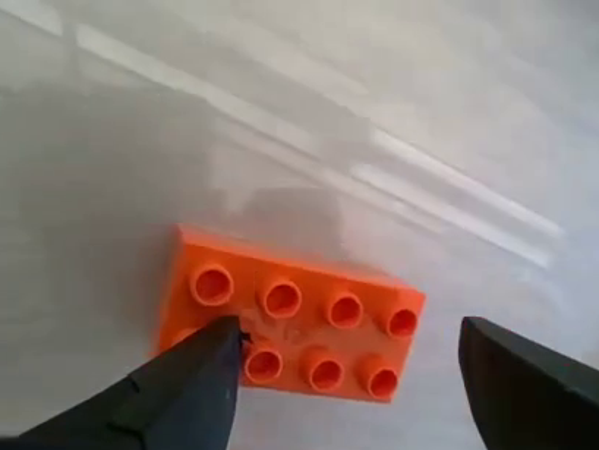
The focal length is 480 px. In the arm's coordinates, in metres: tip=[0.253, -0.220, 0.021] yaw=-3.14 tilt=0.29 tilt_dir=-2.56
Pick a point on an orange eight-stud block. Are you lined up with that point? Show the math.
Orange eight-stud block: at (317, 317)
Spot straight below the gripper: (339, 339)
Offset right in the picture ≈ -0.005 m
Offset up in the picture ≈ 0.006 m
Picture right, in the arm's axes = (cos(yaw), sin(yaw)) = (cos(-3.14), sin(-3.14)) = (-1.000, -0.002)
Picture up, in the arm's axes = (-sin(yaw), cos(yaw)) = (0.002, -1.000)
Move = offset right × picture right + offset up × picture up = -0.005 × (-1.000, -0.002) + 0.006 × (0.002, -1.000) = (0.005, -0.006) m
Target = tip + move = (0.253, -0.220) + (0.005, -0.006) = (0.258, -0.226) m
Length of the move = √(0.005² + (-0.006)²) = 0.008 m
Lined up (within 0.02 m)? 0.008 < 0.02, so yes
